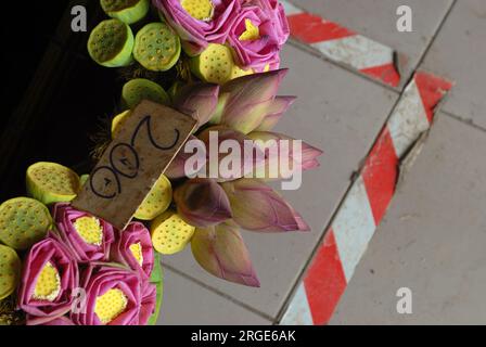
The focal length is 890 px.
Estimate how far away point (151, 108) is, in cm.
93.5
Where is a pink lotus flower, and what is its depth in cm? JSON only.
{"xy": [48, 281], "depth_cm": 90.9}
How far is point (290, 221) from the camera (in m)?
0.979
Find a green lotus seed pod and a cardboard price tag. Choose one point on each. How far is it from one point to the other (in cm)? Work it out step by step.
Green lotus seed pod: at (52, 183), depth ≈ 95.2 cm
Cardboard price tag: at (135, 163), depth ≈ 91.5 cm
Difference in the image plane ≈ 9.5 cm
Depth difference = 95.2 − 91.5 = 3.7 cm
Distance = √(difference in the image plane² + depth difference²) = √(9.5² + 3.7²) = 10.2 cm
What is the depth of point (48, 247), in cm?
91.1
